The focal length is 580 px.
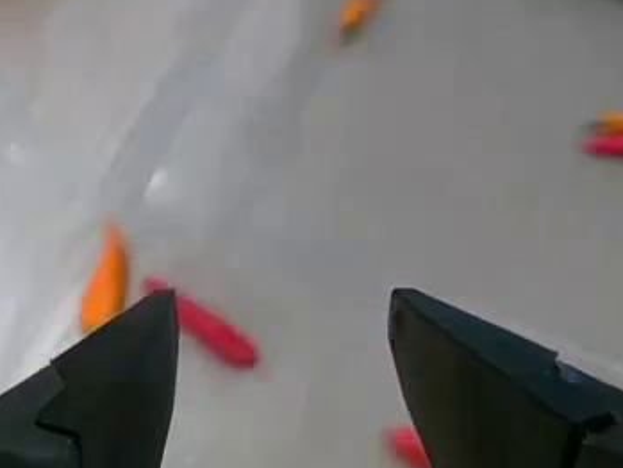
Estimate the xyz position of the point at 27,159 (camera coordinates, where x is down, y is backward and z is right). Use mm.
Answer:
(-35, -259, -135)

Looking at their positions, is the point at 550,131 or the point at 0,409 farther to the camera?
the point at 550,131

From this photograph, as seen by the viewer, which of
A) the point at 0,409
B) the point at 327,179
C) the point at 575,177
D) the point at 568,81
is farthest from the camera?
the point at 568,81

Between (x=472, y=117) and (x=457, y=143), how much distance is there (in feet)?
0.091

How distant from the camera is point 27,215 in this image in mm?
247

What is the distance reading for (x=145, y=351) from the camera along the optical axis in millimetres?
78

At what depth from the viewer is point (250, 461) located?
0.236m

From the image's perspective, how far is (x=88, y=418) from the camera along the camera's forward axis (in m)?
0.059

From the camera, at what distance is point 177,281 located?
25.9 cm

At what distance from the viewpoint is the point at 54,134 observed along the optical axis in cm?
26.9

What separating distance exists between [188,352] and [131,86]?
0.147 metres

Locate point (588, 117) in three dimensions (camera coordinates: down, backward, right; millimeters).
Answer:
(-79, -417, 184)

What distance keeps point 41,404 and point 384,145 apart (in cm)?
29.7

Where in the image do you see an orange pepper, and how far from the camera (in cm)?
[106,283], 23.8 cm

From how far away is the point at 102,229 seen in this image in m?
0.257

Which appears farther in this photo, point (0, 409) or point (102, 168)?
point (102, 168)

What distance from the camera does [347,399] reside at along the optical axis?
263 millimetres
